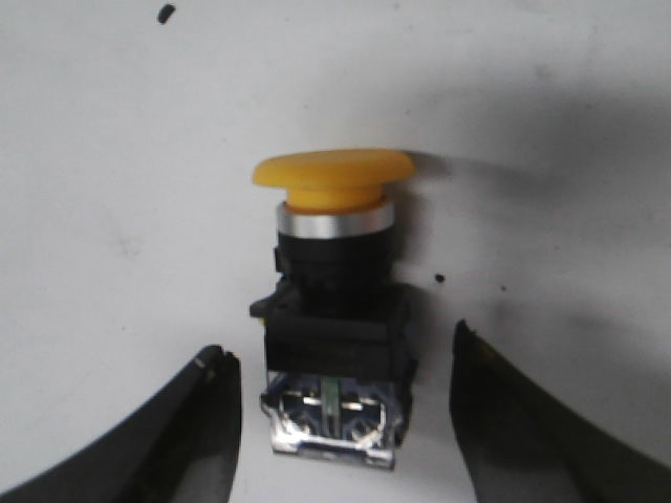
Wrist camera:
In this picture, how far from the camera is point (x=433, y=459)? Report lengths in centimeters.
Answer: 15.3
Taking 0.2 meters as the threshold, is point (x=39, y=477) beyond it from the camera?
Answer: No.
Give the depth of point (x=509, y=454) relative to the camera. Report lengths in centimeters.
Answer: 9.0
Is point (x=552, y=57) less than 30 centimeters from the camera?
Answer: Yes.
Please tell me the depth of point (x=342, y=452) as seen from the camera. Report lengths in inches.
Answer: 5.1
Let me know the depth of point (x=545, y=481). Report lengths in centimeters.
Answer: 7.8
